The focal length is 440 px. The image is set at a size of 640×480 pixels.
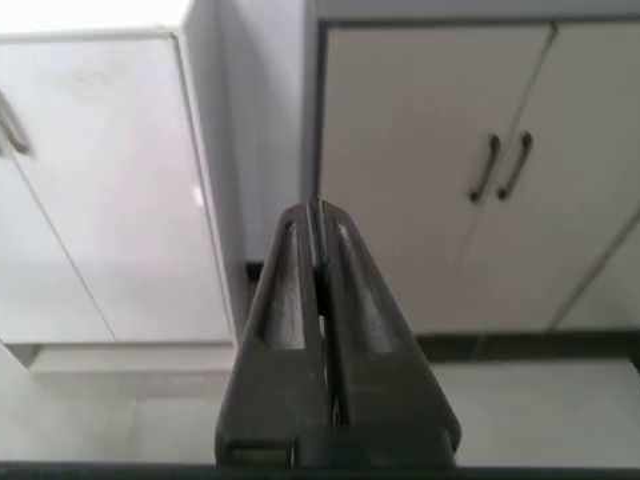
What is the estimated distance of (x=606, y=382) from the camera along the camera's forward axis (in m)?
1.20

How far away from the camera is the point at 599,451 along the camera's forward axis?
1.10m

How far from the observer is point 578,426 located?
3.700ft

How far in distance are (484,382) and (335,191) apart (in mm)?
708

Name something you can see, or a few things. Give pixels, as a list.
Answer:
- white cabinet (60, 188)

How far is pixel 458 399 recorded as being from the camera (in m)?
1.12

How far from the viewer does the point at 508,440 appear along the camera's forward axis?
1.09 metres

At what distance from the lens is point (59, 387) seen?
3.400 ft

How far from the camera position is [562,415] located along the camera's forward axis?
1139mm

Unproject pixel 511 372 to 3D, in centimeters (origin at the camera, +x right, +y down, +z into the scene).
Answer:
(49.9, 34.9, 118.2)

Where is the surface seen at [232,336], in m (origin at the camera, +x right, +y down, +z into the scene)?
(-0.218, 0.239, 1.058)

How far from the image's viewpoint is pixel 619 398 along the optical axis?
3.869ft
